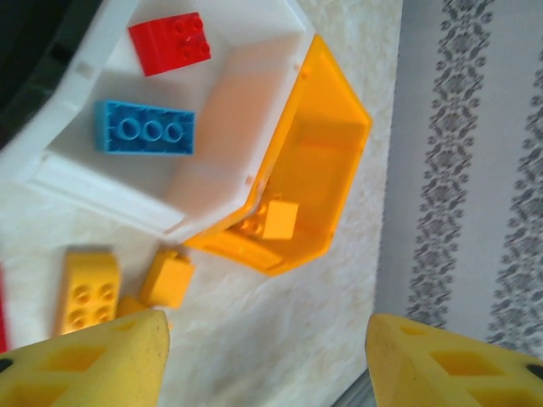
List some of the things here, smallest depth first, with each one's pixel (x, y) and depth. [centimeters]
blue toy brick: [121, 127], 20.9 cm
yellow toy brick: [91, 282], 21.6 cm
red toy brick: [165, 44], 22.4 cm
white plastic container: [239, 96], 25.4 cm
yellow toy brick: [167, 281], 26.1 cm
yellow toy brick: [275, 219], 27.7 cm
orange plastic container: [311, 158], 34.7 cm

